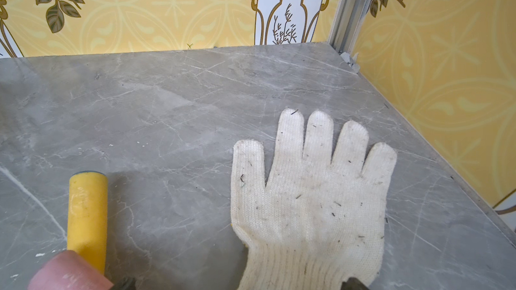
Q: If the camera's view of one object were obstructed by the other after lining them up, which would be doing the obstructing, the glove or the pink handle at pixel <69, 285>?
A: The pink handle
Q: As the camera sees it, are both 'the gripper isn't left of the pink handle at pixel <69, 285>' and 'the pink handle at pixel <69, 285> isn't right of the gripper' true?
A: Yes
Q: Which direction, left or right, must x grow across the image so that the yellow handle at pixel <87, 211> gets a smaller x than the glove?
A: Right
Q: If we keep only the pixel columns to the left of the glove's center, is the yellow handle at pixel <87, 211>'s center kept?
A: Yes
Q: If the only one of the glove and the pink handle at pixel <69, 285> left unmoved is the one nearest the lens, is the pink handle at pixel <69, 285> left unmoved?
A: Yes
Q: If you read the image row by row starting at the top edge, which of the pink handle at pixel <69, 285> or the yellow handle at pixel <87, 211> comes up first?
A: The yellow handle
